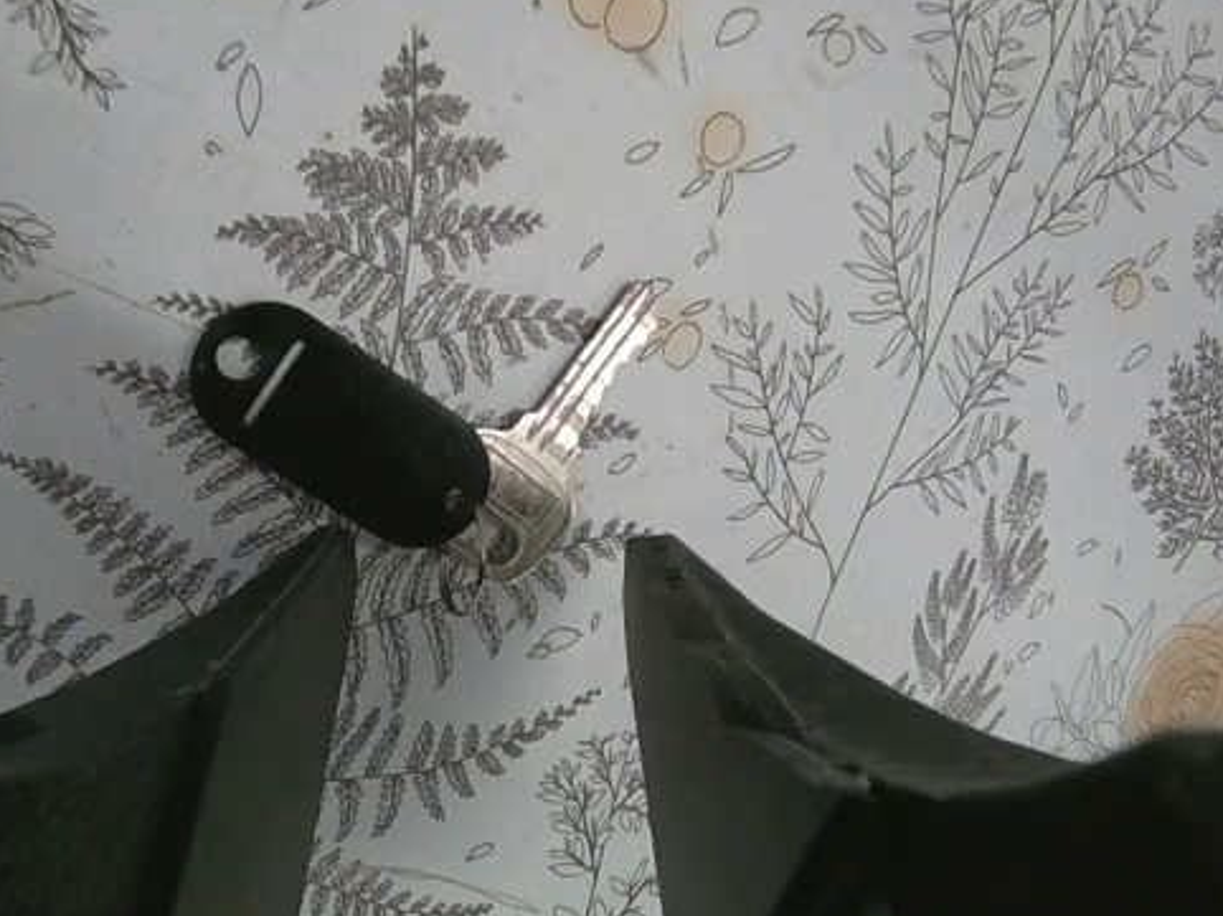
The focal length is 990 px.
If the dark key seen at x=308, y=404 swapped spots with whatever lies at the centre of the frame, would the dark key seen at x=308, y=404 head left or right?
right
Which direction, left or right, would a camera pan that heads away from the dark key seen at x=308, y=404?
right
